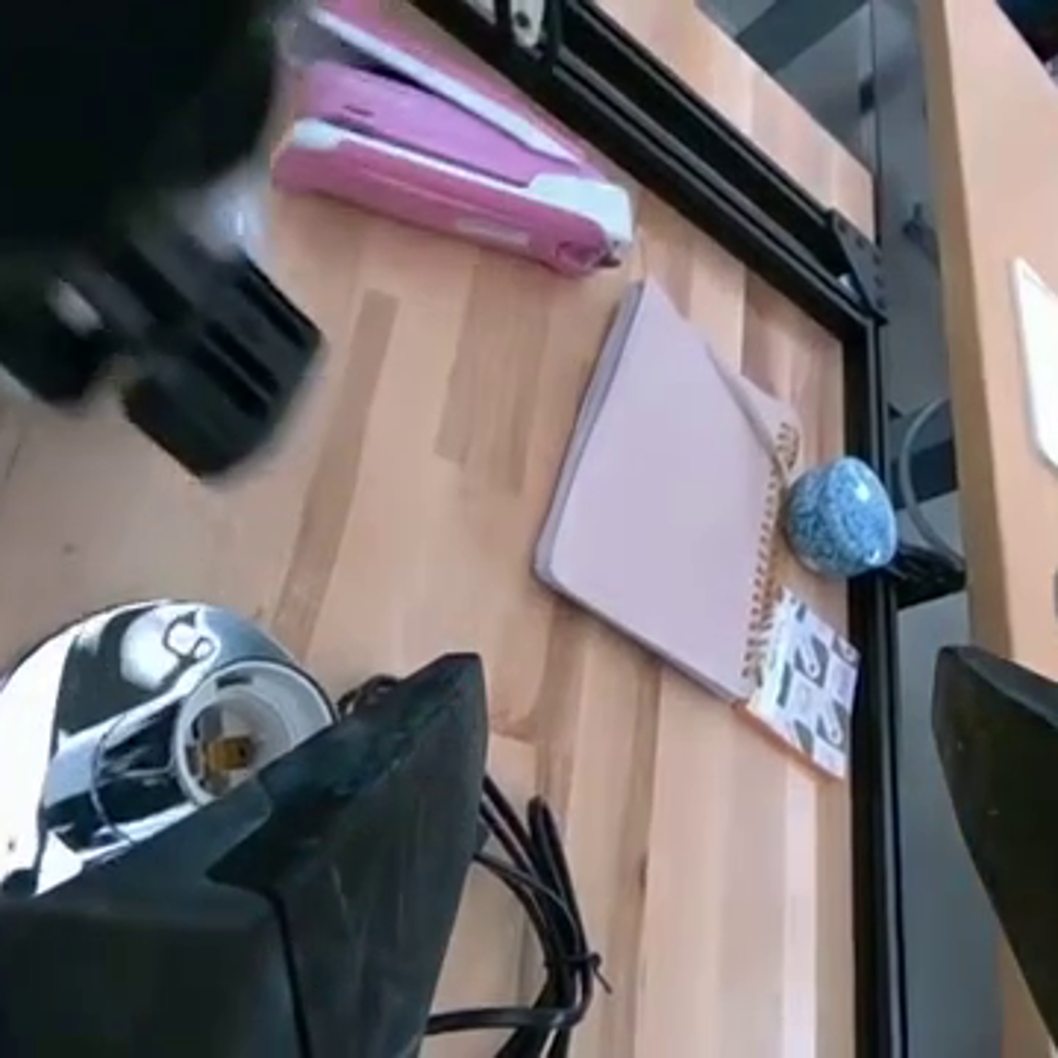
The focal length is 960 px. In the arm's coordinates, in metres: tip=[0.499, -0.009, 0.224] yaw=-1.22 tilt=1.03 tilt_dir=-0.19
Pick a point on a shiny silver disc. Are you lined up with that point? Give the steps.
Shiny silver disc: pixel (124, 762)
Spot straight below the gripper: (122, 874)
Offset right in the image: about -0.008 m
Offset up in the image: about 0.028 m
Image right, in the arm's axes = (cos(yaw), sin(yaw)) = (cos(-1.22), sin(-1.22)) = (0.344, -0.939)
Image up, in the arm's axes = (-sin(yaw), cos(yaw)) = (0.939, 0.344)
Move = offset right * image right + offset up * image up = -0.008 * (0.344, -0.939) + 0.028 * (0.939, 0.344) = (0.024, 0.017) m
New position = tip + move = (0.499, -0.009) + (0.024, 0.017) = (0.523, 0.008) m
Distance to move = sqrt(0.024^2 + 0.017^2) = 0.029 m
Lined up (within 0.02 m)? 0.029 >= 0.02, so no
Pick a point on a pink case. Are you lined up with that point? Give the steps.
Pink case: pixel (448, 171)
Spot straight below the gripper: (122, 874)
Offset right in the image: about 0.050 m
Offset up in the image: about 0.268 m
Image right, in the arm's axes = (cos(yaw), sin(yaw)) = (cos(-1.22), sin(-1.22)) = (0.344, -0.939)
Image up, in the arm's axes = (-sin(yaw), cos(yaw)) = (0.939, 0.344)
Move = offset right * image right + offset up * image up = 0.050 * (0.344, -0.939) + 0.268 * (0.939, 0.344) = (0.269, 0.045) m
New position = tip + move = (0.499, -0.009) + (0.269, 0.045) = (0.768, 0.036) m
Distance to move = sqrt(0.269^2 + 0.045^2) = 0.273 m
Lined up (within 0.02 m)? 0.273 >= 0.02, so no
